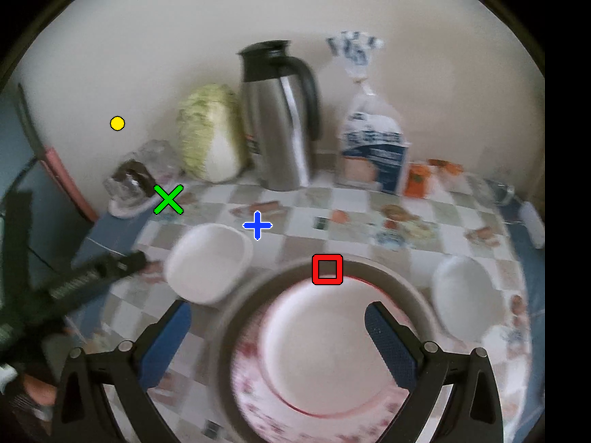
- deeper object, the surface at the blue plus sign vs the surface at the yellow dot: the surface at the yellow dot
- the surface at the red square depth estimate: 8.6 in
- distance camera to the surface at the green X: 17.6 in
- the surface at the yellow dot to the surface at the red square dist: 32.4 in
